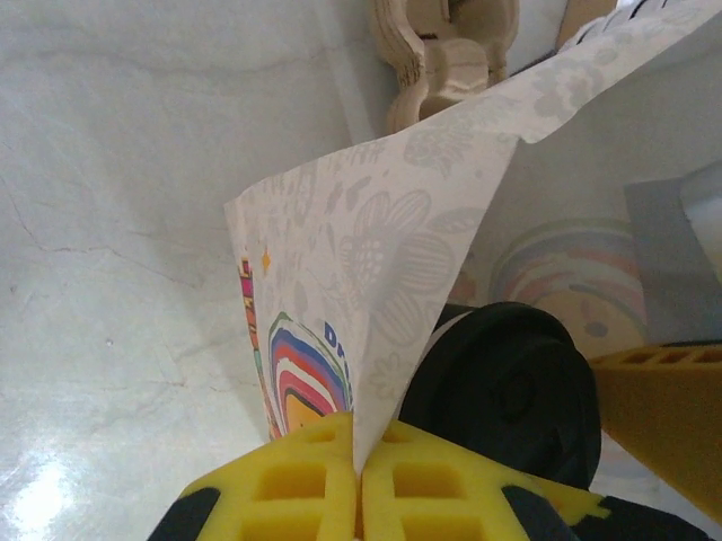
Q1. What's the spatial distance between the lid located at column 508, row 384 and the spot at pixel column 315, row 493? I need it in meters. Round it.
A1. 0.09 meters.

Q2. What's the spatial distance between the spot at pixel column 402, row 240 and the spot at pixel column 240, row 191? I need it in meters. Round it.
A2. 0.25 meters.

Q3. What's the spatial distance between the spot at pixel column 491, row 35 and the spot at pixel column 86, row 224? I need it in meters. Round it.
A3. 0.30 meters.

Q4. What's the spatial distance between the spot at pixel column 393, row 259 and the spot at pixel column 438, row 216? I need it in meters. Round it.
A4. 0.01 meters.

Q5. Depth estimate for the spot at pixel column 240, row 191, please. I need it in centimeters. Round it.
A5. 31 centimeters.

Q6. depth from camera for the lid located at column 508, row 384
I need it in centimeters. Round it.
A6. 14 centimeters.

